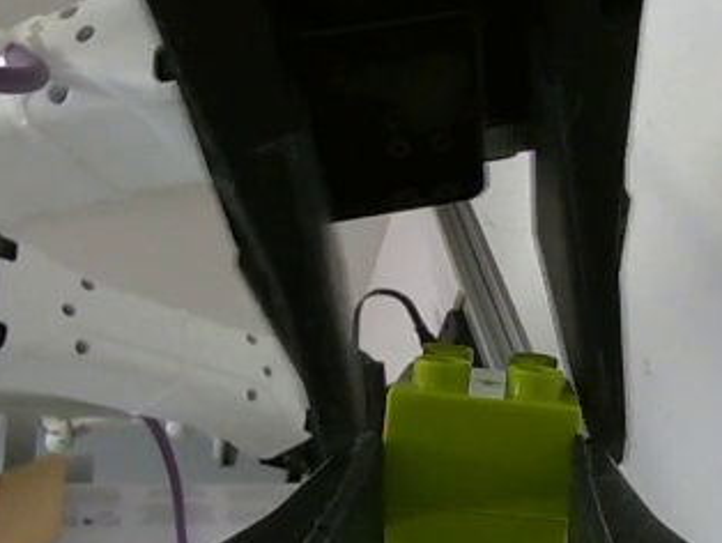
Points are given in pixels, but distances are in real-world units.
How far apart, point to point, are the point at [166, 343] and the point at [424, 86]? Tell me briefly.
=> They're about 35.9cm apart.
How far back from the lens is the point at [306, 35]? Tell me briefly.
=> Close to 17.2cm.
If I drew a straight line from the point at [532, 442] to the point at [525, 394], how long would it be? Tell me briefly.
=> Around 0.8cm.
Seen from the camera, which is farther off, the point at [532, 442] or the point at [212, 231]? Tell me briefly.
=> The point at [212, 231] is further away.
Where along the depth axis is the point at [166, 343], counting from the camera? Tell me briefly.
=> It's 51.5cm away.
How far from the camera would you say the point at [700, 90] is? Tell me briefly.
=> The camera is 43.3cm from the point at [700, 90].
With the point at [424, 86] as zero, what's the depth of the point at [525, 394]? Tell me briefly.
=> -3.7cm, approximately.
